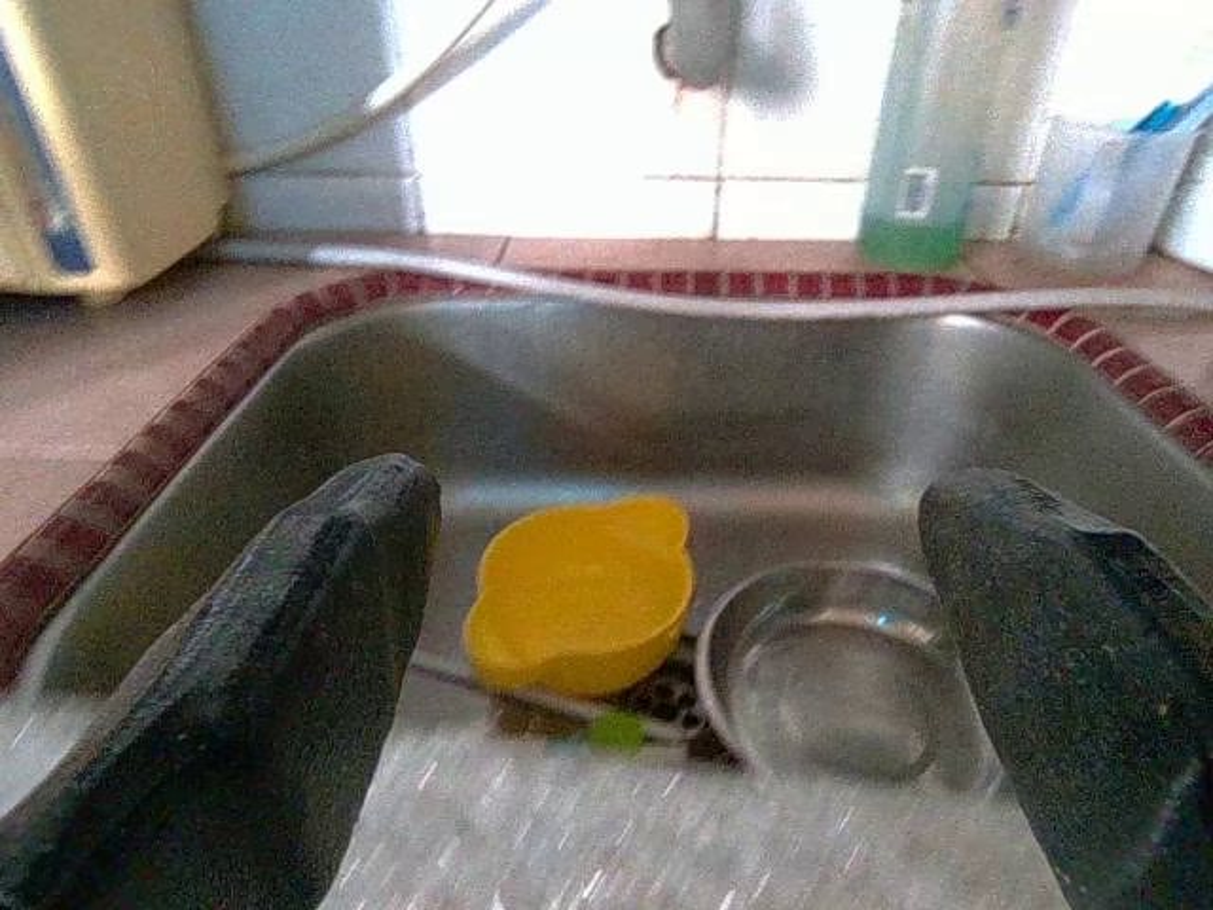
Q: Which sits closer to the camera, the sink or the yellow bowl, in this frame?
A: yellow bowl
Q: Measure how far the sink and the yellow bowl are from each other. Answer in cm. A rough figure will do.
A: 12
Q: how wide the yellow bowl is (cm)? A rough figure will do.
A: 10
